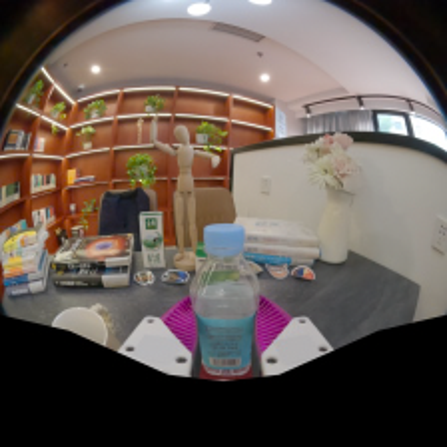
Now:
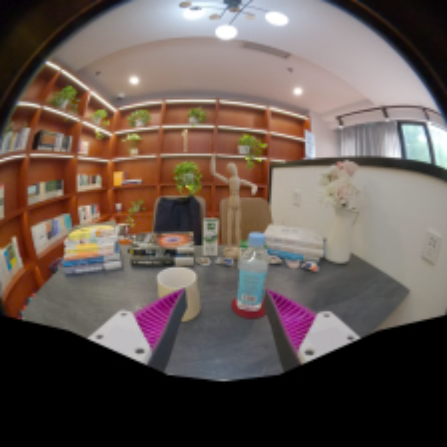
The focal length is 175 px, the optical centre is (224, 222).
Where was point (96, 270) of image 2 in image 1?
[24, 293]
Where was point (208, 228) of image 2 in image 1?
[147, 226]
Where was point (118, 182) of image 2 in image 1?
[71, 181]
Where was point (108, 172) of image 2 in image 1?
[62, 170]
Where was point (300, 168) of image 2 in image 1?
[268, 150]
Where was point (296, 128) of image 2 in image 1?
[259, 116]
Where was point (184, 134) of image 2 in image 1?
[139, 124]
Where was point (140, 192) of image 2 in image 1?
[93, 190]
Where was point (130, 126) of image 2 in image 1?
[86, 119]
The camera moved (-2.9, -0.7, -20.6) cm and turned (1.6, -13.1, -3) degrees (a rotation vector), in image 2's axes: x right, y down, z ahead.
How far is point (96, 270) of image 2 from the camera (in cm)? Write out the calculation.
Same point in image 1: (24, 293)
Lens distortion: too large to triangulate
Depth by eye ≈ 42.3 cm
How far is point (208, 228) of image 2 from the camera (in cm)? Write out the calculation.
Same point in image 1: (147, 226)
Lens distortion: too large to triangulate
Depth by eye ≈ 59.1 cm
